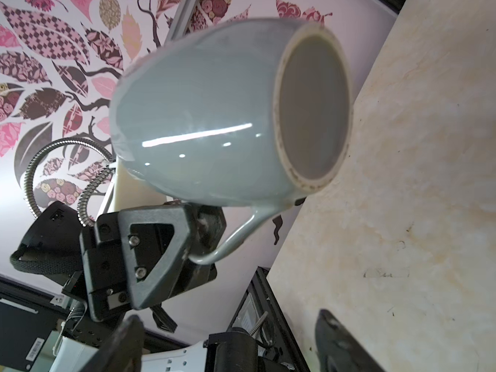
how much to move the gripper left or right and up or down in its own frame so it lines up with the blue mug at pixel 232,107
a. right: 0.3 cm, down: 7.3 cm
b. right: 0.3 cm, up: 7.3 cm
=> b
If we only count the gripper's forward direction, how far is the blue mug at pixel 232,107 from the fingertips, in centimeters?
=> 1.7 cm.
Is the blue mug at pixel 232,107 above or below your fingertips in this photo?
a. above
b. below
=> a
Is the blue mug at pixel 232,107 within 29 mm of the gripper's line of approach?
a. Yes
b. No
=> b
